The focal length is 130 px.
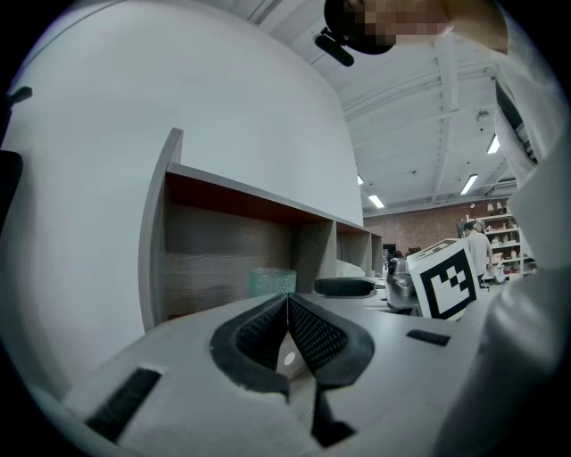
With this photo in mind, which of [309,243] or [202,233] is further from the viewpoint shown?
[309,243]

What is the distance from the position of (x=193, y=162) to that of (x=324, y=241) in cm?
32.6

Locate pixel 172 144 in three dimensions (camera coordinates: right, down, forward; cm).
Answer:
(-11.8, -8.7, 10.2)

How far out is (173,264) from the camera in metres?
0.19

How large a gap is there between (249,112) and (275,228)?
354mm

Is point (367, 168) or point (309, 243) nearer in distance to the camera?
point (309, 243)

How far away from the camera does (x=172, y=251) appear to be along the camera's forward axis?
191 mm

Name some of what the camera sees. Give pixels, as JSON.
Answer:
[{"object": "brick wall", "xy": [428, 227]}]

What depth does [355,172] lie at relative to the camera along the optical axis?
0.87 metres

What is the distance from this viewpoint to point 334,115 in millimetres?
803

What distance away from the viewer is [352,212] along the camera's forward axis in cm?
72.4

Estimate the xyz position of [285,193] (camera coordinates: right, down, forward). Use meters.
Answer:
(-0.001, -0.101, 0.385)

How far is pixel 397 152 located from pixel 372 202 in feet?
7.19

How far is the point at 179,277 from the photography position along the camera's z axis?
0.19 m

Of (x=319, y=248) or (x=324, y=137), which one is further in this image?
(x=324, y=137)

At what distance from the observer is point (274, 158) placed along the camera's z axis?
369mm

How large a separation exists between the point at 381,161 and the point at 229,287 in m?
3.17

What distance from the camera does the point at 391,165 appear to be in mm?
2262
